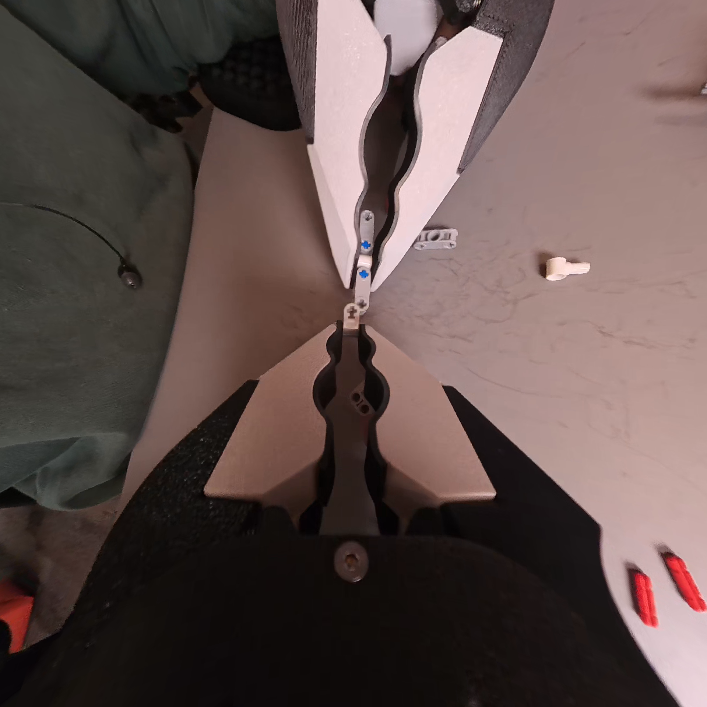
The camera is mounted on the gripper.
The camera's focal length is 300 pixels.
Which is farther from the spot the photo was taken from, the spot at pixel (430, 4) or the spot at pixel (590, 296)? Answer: the spot at pixel (590, 296)
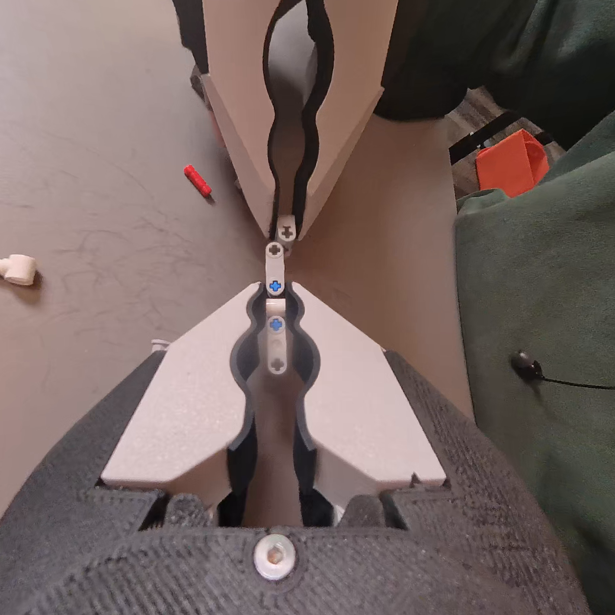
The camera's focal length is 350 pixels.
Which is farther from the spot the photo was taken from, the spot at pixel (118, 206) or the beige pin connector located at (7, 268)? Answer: the spot at pixel (118, 206)
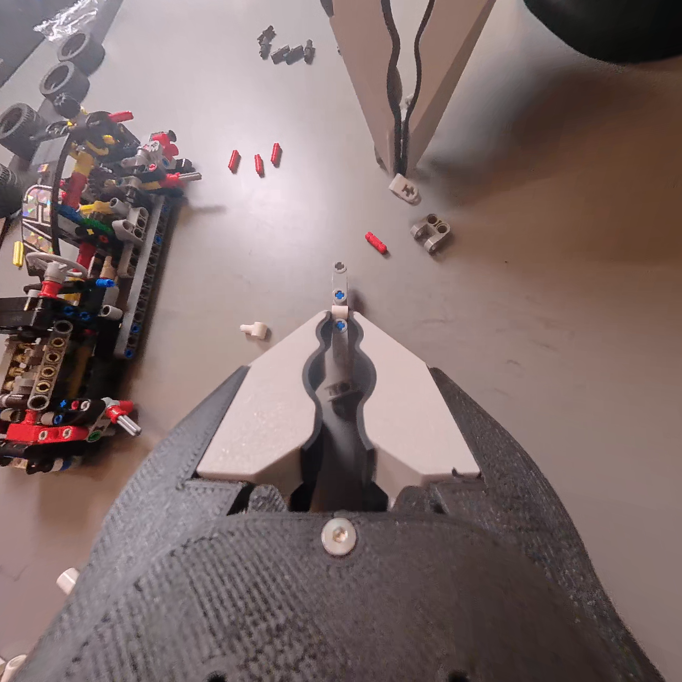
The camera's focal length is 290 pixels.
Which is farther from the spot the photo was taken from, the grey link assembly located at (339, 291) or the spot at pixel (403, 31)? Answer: the spot at pixel (403, 31)
